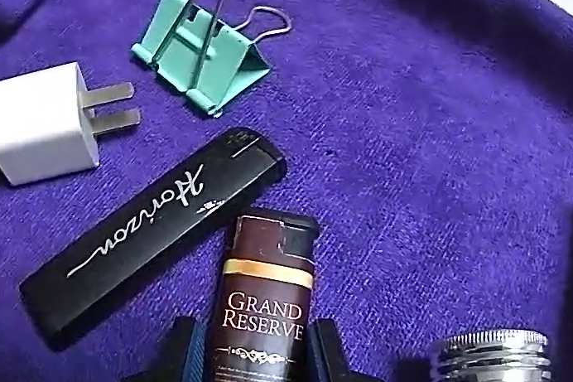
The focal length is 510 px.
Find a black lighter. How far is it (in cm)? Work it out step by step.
Location: (153, 225)
Opposite edges: (33, 322), (268, 140)
Size in the image = sqrt((268 - 33)^2 + (322 - 140)^2) = 297 px
Real size ≈ 8.0 cm
Depth = focal length * real size / size in the image = 510 * 8.0 / 297 = 13.7 cm
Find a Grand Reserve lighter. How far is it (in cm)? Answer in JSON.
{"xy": [265, 345], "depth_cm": 11.6}
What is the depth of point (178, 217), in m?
0.131
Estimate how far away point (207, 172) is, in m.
0.137
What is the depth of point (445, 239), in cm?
14.0
